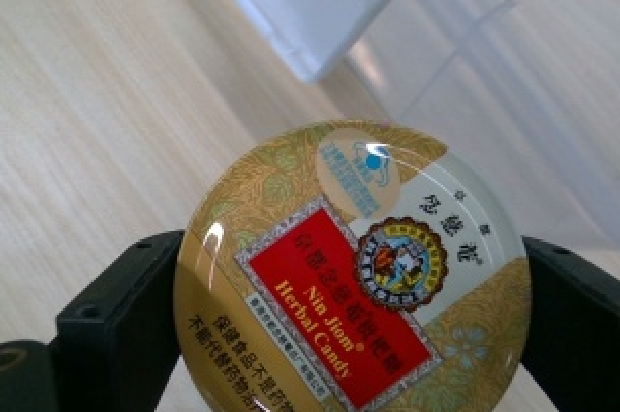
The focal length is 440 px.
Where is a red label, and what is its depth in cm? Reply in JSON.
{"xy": [368, 348], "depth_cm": 7.3}
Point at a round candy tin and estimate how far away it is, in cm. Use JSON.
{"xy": [352, 295], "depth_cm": 7.3}
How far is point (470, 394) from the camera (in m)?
0.073
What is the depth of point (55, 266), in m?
0.211
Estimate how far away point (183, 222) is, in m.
0.215
